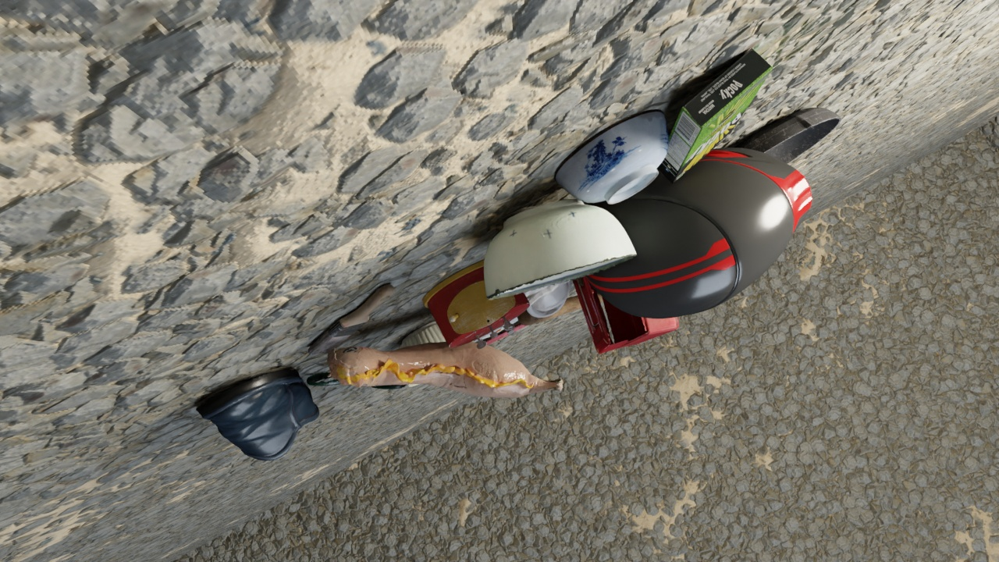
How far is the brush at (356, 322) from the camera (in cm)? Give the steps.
Opposite edges: (309, 354), (394, 287)
True size across the view ≈ 11.5 cm
Size in the image = √((394 - 309)² + (354 - 287)²) = 108 px
Focal length ≈ 720 px
Distance = focal length × true size / size in the image = 720 × 11.5 / 108 = 76.7 cm
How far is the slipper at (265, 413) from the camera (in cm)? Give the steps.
Opposite edges: (217, 389), (286, 452)
True size across the view ≈ 11.4 cm
Size in the image = √((286 - 217)² + (452 - 389)²) = 93 px
Distance = focal length × true size / size in the image = 720 × 11.4 / 93 = 88.3 cm
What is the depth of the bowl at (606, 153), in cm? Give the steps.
Opposite edges: (557, 182), (665, 117)
True size across the view ≈ 11.6 cm
Size in the image = √((665 - 557)² + (182 - 117)²) = 126 px
Distance = focal length × true size / size in the image = 720 × 11.6 / 126 = 66.3 cm
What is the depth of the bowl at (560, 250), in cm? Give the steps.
Opposite edges: (482, 266), (625, 229)
True size across the view ≈ 14.6 cm
Size in the image = √((625 - 482)² + (266 - 229)²) = 148 px
Distance = focal length × true size / size in the image = 720 × 14.6 / 148 = 71.0 cm
